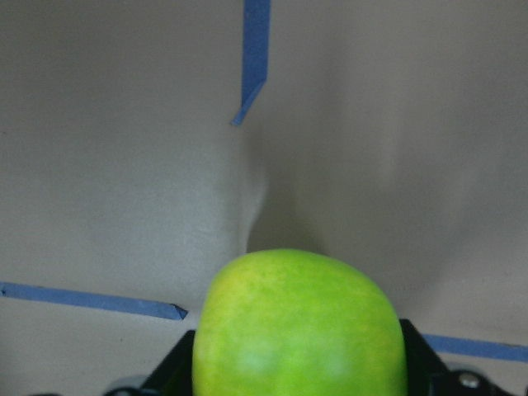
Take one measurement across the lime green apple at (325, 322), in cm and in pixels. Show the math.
True size ~ 7.9 cm
Edge pixels: (199, 322), (398, 322)
Apparent size = 398 - 199 = 199 px
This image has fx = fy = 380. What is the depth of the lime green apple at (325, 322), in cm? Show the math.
Depth = focal length * true size / apparent size = 380 * 7.9 / 199 = 15.1 cm
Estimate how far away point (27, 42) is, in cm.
15.7
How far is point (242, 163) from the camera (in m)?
0.164
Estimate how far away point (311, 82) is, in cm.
14.7
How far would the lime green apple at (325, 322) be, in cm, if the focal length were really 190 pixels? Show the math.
Depth = focal length * true size / apparent size = 190 * 7.9 / 199 = 7.5 cm
